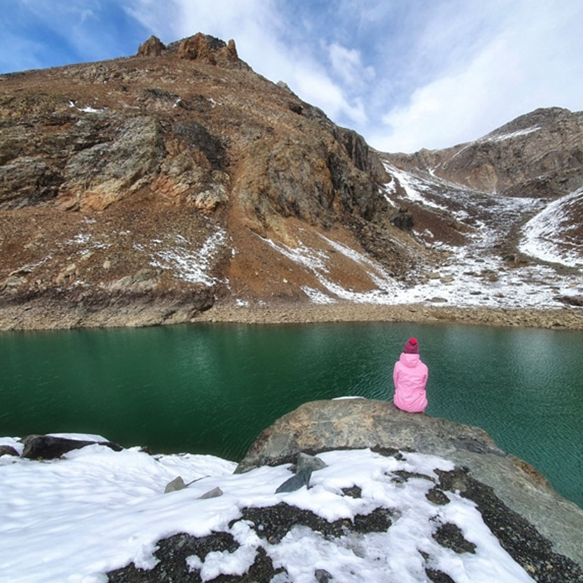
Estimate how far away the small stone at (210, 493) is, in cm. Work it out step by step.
Edge pixels: (199, 499), (220, 488)
True size: about 36.3 cm
Size in the image = sqrt((220 - 199)^2 + (499 - 488)^2) = 24 px
Focal length: about 350 px
Depth = focal length * true size / size in the image = 350 * 36.3 / 24 = 529.4 cm
